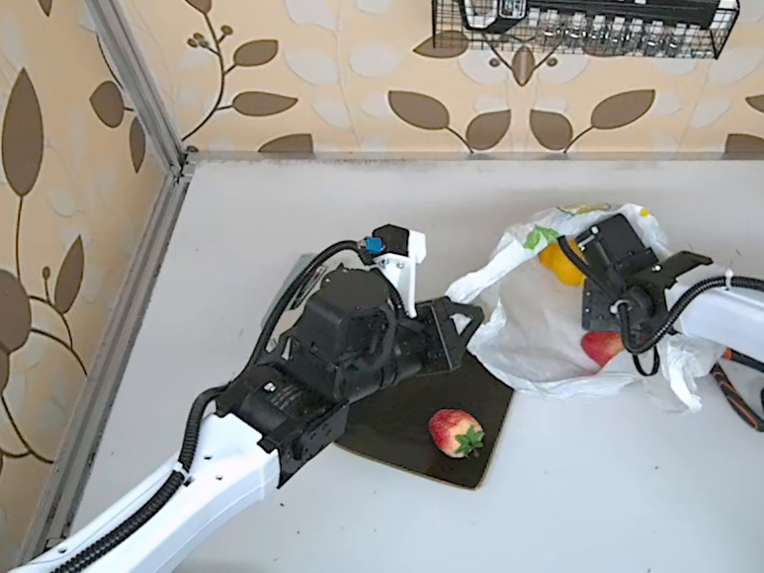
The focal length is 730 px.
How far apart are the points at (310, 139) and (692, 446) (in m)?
0.774
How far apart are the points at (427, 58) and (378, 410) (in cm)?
53.0
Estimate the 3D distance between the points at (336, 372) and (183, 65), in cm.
75.4
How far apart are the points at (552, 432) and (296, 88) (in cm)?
65.9
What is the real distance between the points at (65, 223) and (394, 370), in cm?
58.6
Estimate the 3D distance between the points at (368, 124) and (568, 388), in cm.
59.0
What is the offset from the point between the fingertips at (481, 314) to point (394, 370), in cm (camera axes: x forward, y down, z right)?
-11.6, 3.7, -7.9
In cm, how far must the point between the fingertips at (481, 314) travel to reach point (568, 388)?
17.6
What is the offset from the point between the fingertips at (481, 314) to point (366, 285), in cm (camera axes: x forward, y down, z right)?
-17.1, -4.4, -9.6
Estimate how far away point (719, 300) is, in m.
0.643
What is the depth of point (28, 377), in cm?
88.8
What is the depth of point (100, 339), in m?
1.068
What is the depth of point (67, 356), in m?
0.982
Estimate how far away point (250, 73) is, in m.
1.145
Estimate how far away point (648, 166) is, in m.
1.219
